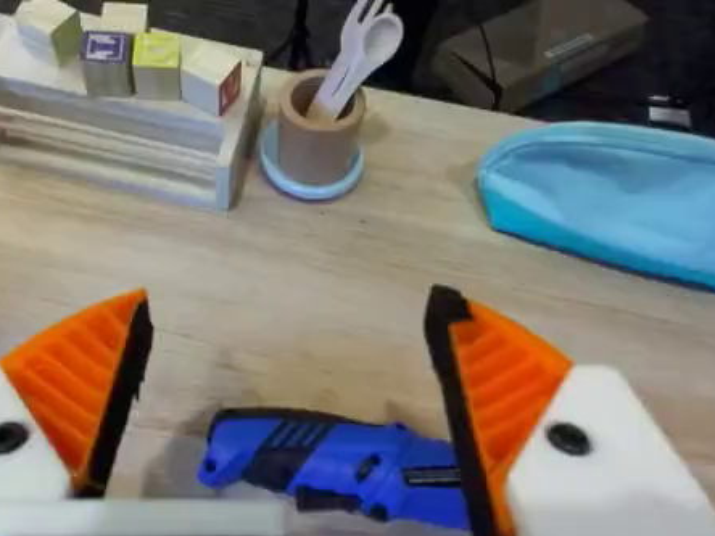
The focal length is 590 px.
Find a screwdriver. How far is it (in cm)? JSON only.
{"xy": [332, 464], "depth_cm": 30.9}
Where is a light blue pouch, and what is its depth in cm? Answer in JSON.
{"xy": [630, 185], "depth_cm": 39.1}
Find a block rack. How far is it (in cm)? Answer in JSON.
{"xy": [115, 97], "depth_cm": 40.0}
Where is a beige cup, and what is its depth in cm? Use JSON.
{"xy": [316, 132], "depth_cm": 38.4}
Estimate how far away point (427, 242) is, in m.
0.43
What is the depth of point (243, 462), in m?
0.31
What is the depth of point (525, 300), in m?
0.42
